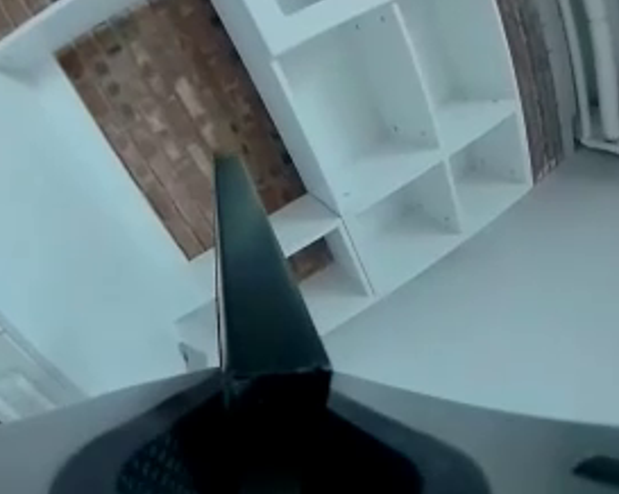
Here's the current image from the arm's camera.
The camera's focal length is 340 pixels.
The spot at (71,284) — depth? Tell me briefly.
Somewhere near 38.6cm.
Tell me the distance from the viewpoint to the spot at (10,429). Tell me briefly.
5.3cm from the camera.
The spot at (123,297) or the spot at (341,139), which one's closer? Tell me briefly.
Should be the spot at (123,297).
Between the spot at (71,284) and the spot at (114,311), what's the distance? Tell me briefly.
About 9.7cm apart.
